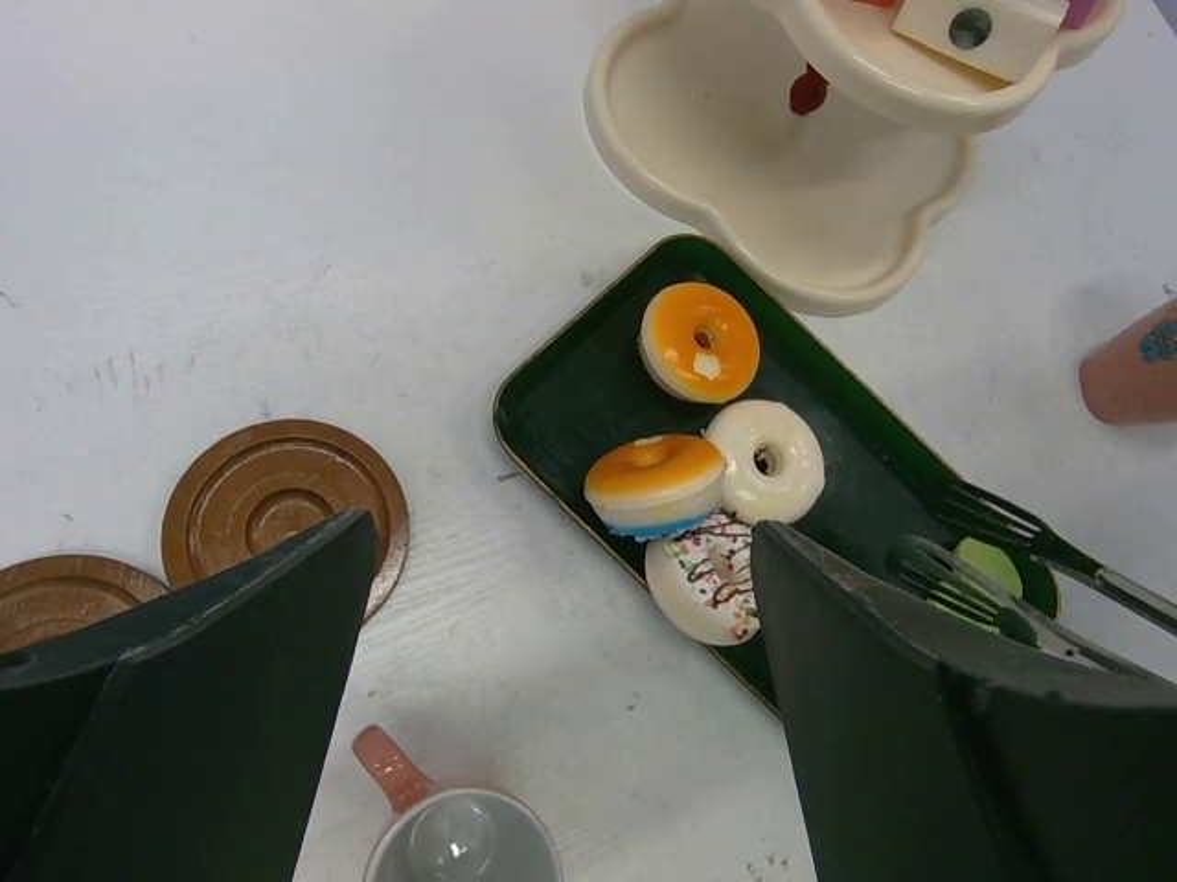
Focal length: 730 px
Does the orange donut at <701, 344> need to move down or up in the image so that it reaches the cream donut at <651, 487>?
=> Down
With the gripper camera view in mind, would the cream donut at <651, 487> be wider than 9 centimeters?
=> No
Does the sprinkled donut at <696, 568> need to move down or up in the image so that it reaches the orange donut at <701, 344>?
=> Up
